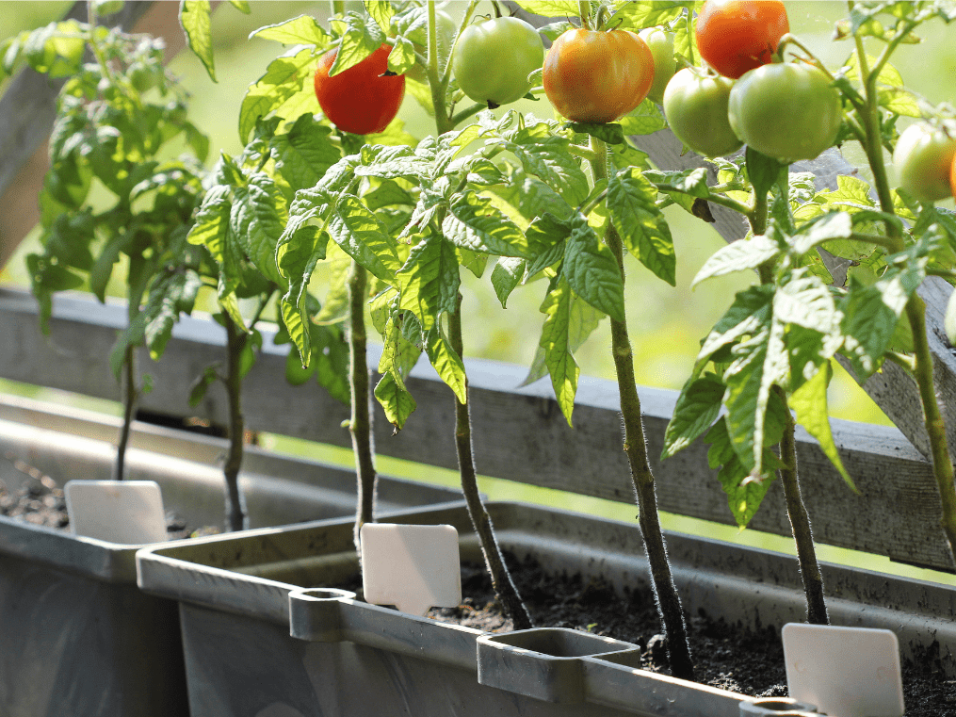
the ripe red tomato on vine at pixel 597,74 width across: 68 mm
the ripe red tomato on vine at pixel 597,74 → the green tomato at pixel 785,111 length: 150 mm
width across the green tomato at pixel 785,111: 59 mm
